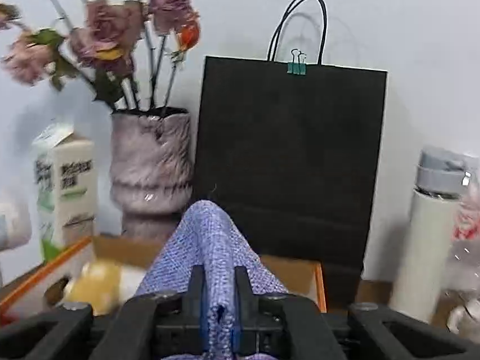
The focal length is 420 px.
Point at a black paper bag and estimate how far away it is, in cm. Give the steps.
Location: (287, 153)
Endpoints: (194, 170), (373, 189)
Apparent span = sqrt((373 - 194)**2 + (189 - 170)**2) = 180 px
Real span ~ 24.6 cm
Distance from the camera = focal length * real span / apparent span = 420 * 24.6 / 180 = 57.4 cm
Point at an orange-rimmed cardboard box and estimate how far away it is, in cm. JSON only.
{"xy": [41, 290], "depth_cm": 44.7}
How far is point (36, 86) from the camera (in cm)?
79.2
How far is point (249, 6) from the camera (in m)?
0.614
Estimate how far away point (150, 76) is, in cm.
54.6
